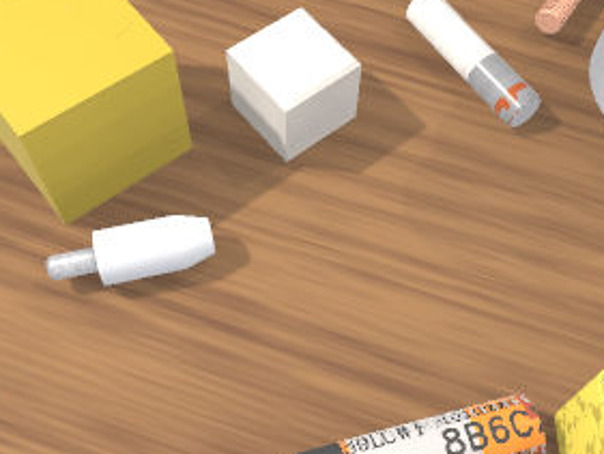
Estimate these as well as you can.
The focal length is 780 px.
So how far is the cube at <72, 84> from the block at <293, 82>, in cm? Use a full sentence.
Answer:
Going straight from the cube at <72, 84> to the block at <293, 82> covers 4.8 cm.
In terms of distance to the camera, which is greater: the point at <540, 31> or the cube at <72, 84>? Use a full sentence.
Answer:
Of the two, the point at <540, 31> and the cube at <72, 84>, the farther is the point at <540, 31>.
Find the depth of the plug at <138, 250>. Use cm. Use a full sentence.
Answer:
The camera sees the plug at <138, 250> at a depth of 17.0 cm.
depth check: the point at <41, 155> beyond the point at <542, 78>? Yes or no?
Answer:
no
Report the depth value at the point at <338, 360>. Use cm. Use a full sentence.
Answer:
The depth of the point at <338, 360> is 17.1 cm.
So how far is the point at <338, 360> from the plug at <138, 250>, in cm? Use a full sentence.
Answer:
Taking depth into account, the point at <338, 360> and the plug at <138, 250> are 5.0 cm apart.
